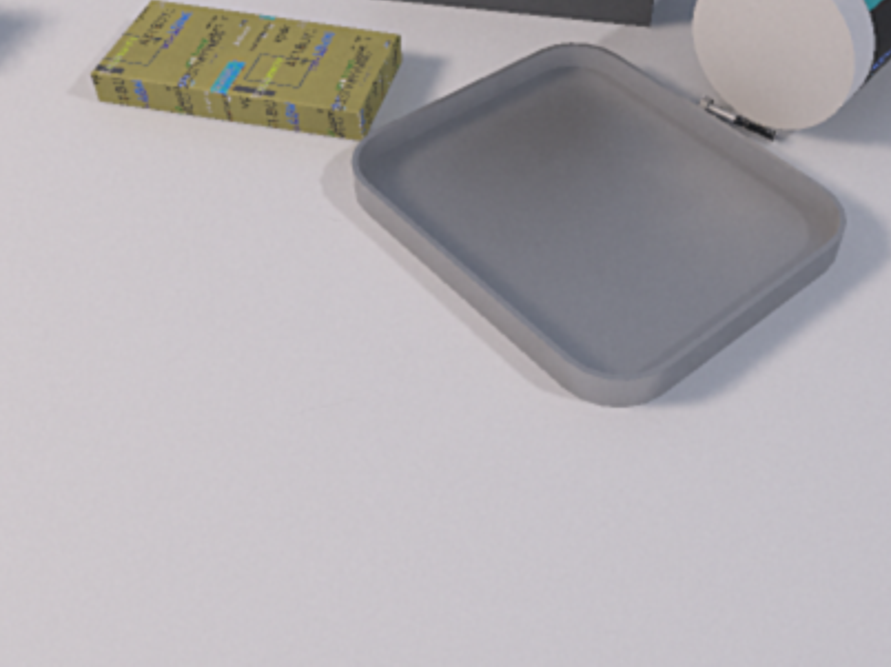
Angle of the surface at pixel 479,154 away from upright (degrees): 90°
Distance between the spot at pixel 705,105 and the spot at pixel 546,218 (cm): 8.9 centimeters
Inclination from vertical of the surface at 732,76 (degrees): 0°
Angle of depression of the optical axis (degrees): 49°
